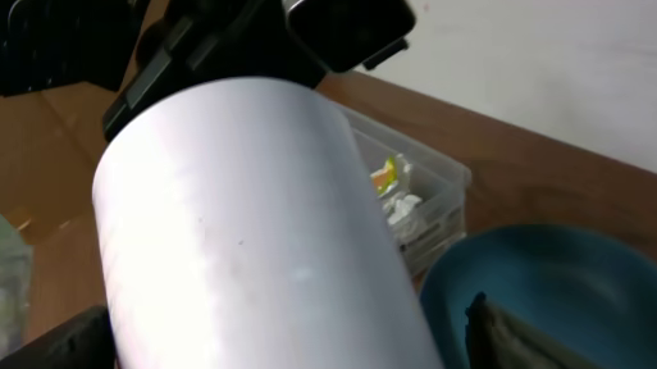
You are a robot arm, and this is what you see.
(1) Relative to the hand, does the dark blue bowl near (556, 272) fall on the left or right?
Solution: Pretty sure it's right.
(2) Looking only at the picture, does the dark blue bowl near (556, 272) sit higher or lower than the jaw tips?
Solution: In the picture, the dark blue bowl near (556, 272) appears higher than the jaw tips.
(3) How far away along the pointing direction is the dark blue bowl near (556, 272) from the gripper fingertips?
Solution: Around 0.263 metres forward.
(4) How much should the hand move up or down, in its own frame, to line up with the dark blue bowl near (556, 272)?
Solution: It's 0.174 metres down in the gripper's frame.
